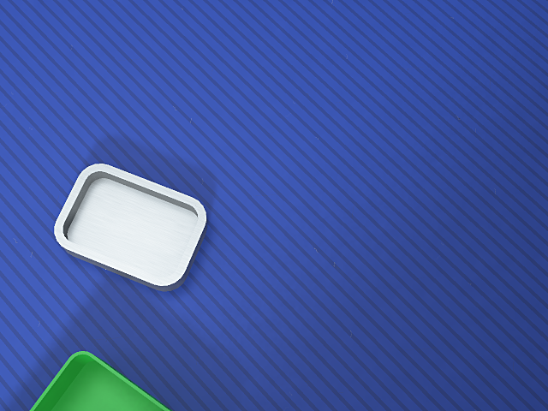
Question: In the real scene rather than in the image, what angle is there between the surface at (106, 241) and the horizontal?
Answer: Roughly 0°.

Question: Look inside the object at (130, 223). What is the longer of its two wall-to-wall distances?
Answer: Roughly 12.8cm.

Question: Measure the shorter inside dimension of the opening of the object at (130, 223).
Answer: Roughly 8.2cm.

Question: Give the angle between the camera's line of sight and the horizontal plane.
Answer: Roughly 72°.

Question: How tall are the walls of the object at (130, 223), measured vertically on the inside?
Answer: Roughly 2.1cm.

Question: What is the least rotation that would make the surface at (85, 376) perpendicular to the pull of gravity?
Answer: Roughly 0°.

